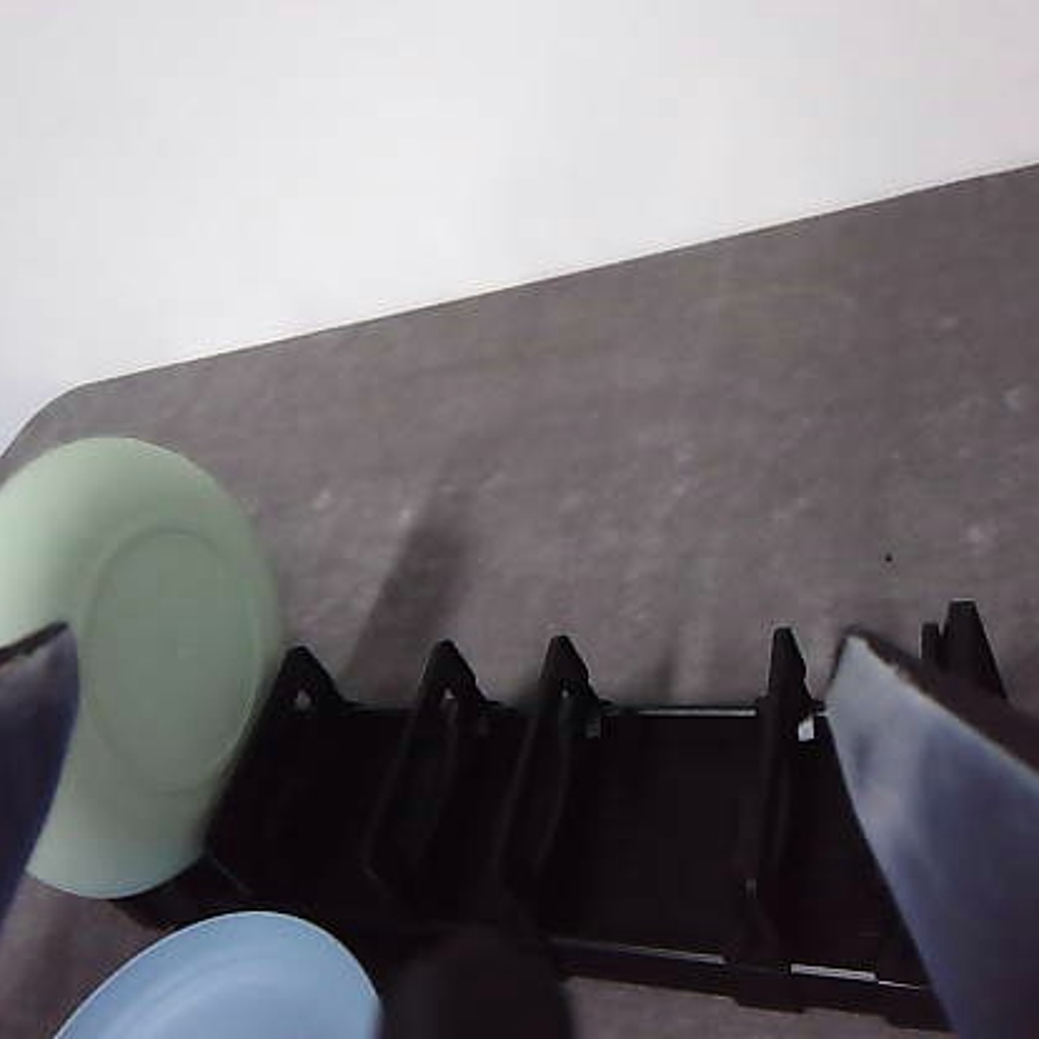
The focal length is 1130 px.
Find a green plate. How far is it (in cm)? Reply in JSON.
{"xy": [118, 649], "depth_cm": 43.5}
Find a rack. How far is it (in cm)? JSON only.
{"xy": [614, 827], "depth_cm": 47.4}
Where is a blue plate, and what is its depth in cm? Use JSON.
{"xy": [226, 987], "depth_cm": 50.3}
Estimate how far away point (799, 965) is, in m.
0.393
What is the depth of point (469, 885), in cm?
47.9
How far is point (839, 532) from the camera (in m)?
0.545
